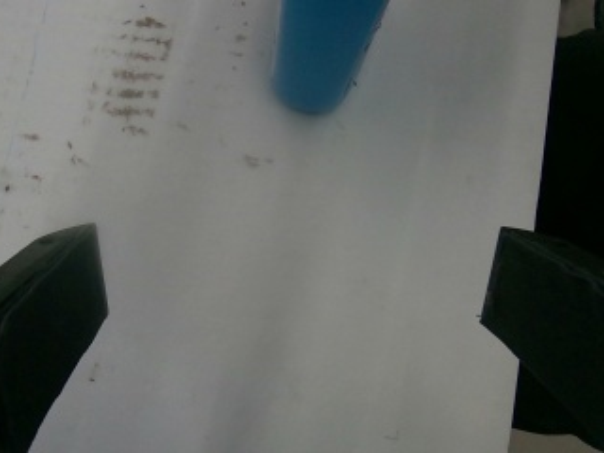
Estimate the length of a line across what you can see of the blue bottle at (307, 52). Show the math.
True size ≈ 4.0 cm
Opposite edges: (277, 50), (363, 58)
Size in the image = √((363 − 277)² + (58 − 50)²) = 86 px
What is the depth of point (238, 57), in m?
0.239
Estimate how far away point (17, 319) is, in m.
0.066
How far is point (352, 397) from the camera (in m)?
0.214
